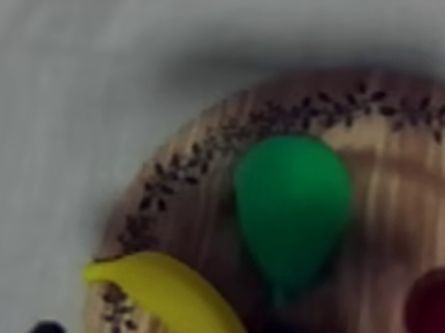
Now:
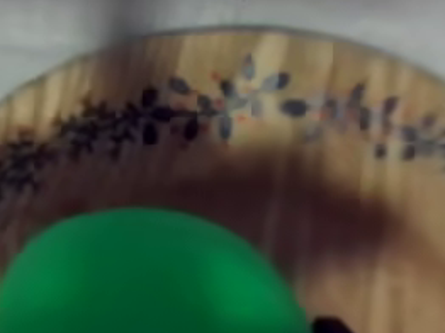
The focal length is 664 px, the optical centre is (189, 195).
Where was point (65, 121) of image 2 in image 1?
[256, 114]
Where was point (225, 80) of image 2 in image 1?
[349, 94]
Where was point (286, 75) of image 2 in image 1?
[383, 92]
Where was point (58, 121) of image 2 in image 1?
[252, 114]
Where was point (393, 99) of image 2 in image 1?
out of view
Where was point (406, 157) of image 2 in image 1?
out of view
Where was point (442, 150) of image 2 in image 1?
out of view
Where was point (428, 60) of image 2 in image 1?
out of view
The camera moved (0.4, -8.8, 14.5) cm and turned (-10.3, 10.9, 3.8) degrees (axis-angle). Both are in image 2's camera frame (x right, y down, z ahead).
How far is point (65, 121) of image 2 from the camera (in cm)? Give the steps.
In image 1: (256, 114)
Lens distortion: small
Corrected for the turn = (256, 114) rotated by (10.3, -10.9, -3.8) degrees = (119, -12)
Shift in y = -12 - 121 = -133 px
Pixels from centre = -12 - 195 = -207 px
Depth = (focal length × move down - pixels from centre × move ahead) / shift = (664 × (-8.8) - (-207) × 14.5) / (-133) = (-5843.2 - (-3001.5)) / (-133) = -2841.7 / (-133) = 21.4 cm
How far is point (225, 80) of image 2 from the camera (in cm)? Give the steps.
In image 1: (349, 94)
Lens distortion: too large to triangulate
Estimated depth ≈ 21.1 cm
